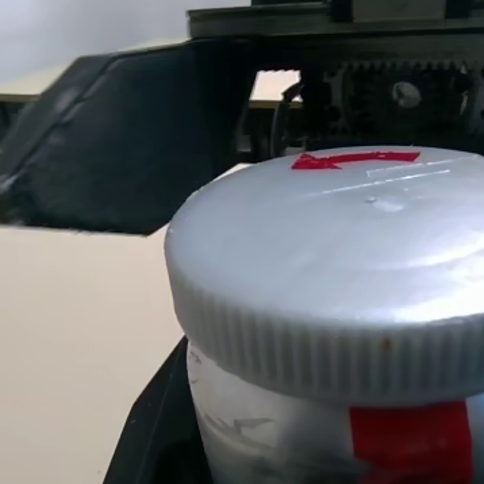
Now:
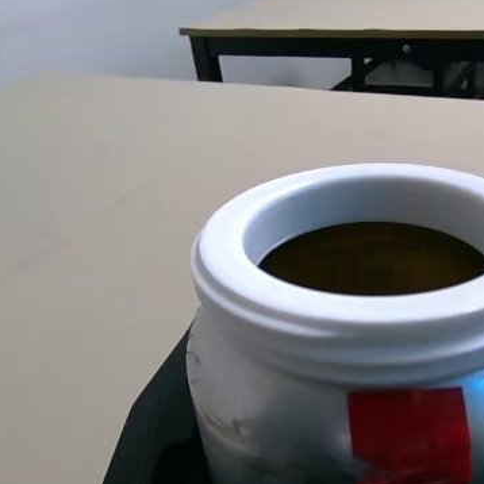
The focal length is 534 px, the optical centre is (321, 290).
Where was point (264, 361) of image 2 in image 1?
moved
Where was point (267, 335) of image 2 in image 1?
moved
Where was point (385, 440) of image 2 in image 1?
on the gripper
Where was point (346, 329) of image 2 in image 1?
moved
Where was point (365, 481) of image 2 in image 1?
on the gripper
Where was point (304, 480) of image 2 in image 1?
on the gripper
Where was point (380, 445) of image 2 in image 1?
on the gripper
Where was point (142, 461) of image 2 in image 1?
on the gripper
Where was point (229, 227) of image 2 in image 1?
moved
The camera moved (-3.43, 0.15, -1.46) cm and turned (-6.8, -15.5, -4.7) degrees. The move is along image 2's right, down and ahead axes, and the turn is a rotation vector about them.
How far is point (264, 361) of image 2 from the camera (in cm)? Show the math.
Same point in image 1: it moved, so can't triangulate
Depth ≈ 7.2 cm
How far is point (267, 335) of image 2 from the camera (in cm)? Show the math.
Same point in image 1: it moved, so can't triangulate
Depth ≈ 6.9 cm
